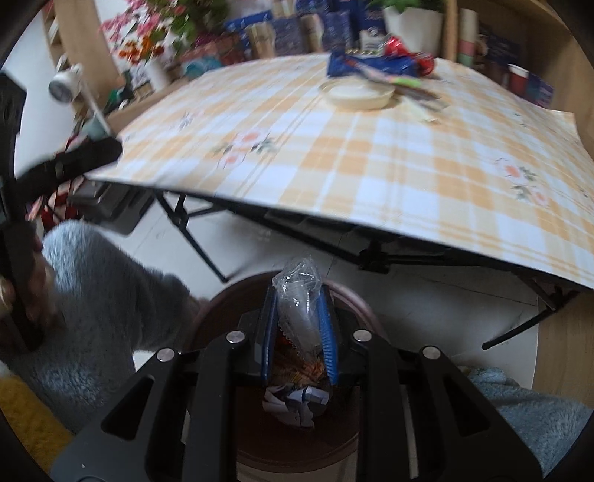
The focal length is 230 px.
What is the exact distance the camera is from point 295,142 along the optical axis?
7.65 inches

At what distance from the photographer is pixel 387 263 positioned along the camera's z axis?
1.020ft

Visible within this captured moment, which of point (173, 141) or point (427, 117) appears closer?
point (427, 117)

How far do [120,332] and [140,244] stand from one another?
82.0 cm

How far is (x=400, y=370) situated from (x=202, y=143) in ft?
0.875

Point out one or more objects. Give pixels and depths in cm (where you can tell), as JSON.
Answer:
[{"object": "crumpled clear plastic wrapper", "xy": [297, 270]}, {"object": "bin", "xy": [366, 309], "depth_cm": 25.0}]

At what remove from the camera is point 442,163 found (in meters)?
0.154

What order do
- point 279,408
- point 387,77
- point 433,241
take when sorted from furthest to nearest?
point 279,408 > point 387,77 > point 433,241

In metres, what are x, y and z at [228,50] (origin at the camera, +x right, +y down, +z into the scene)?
(-0.257, -0.700, 0.611)

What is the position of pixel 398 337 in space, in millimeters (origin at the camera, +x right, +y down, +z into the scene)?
(265, 263, 516)

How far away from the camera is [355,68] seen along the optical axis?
0.927 feet

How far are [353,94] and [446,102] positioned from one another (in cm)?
14.2

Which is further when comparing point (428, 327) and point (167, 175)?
point (428, 327)

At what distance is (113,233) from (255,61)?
1095 mm

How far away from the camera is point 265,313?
0.093 metres

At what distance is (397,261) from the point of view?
1.011 feet

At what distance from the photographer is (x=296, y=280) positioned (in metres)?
0.124

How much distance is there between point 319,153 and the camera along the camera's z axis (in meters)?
0.179
